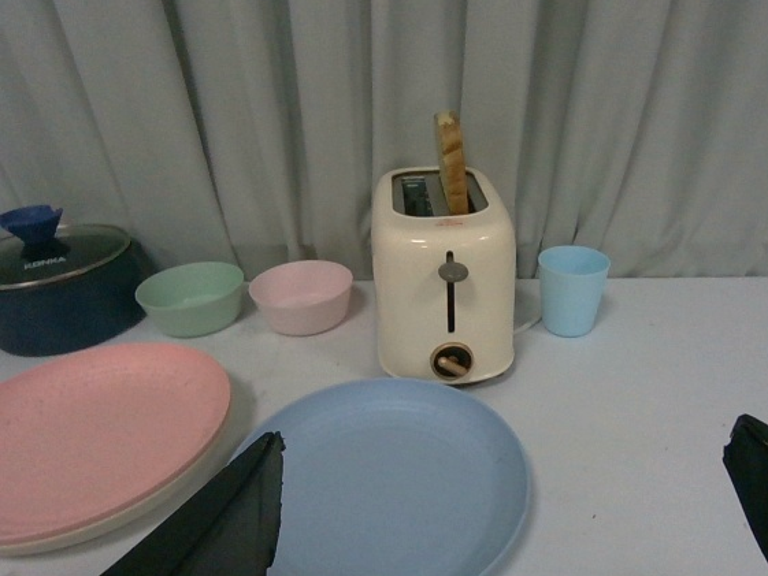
need width of the cream toaster
[inches] A rough figure will do. Answer in JSON. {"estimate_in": 5}
Could you tell me how long the cream toaster is in the real world? [inches] A rough figure will do. Answer in JSON. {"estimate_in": 7}
Does the blue cup measure less than 1.2 in from side to side? Answer in JSON. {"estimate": false}
